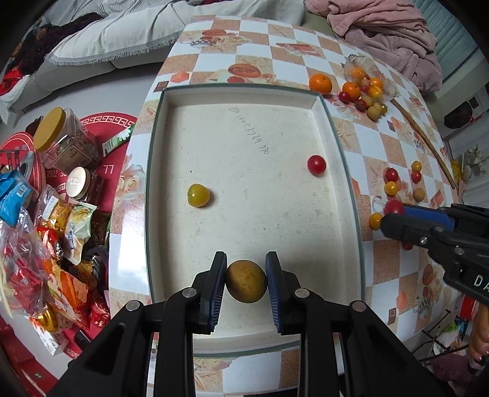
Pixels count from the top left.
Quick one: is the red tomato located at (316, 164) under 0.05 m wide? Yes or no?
Yes.
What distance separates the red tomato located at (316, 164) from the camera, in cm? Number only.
19.6
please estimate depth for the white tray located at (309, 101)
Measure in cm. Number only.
22.5
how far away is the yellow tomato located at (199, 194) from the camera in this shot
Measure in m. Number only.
0.172
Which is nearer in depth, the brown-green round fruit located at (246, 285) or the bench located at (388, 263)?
brown-green round fruit
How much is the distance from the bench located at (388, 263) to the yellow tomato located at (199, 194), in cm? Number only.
26.8
